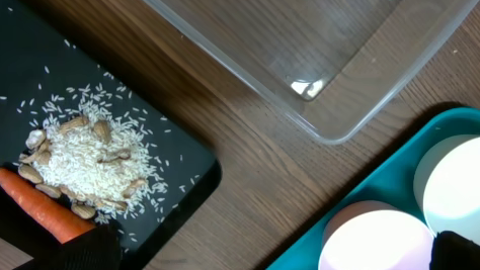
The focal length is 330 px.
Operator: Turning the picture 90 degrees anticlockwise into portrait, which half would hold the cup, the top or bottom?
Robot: top
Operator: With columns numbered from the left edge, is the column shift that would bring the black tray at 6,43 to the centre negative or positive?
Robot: positive
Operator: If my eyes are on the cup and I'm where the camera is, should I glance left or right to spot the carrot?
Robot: left
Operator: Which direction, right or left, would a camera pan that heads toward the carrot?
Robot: left
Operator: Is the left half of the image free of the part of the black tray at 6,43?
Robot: no
